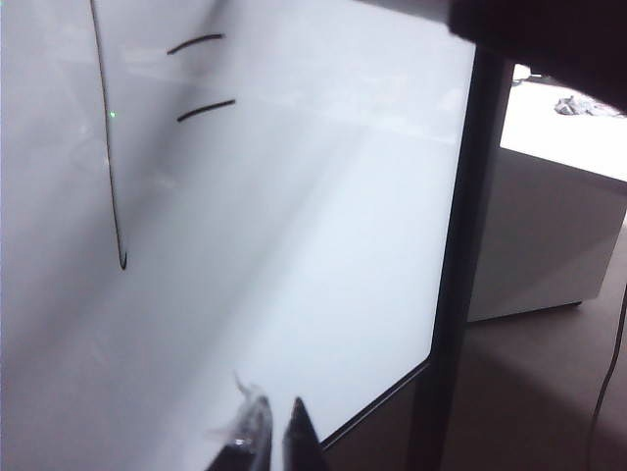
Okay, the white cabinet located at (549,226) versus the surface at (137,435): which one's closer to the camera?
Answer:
the surface at (137,435)
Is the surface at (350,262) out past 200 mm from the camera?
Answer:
yes
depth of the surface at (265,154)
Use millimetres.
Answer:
approx. 237 mm
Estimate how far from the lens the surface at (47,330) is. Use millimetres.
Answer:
approx. 193 mm
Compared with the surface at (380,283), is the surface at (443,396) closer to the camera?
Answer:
no
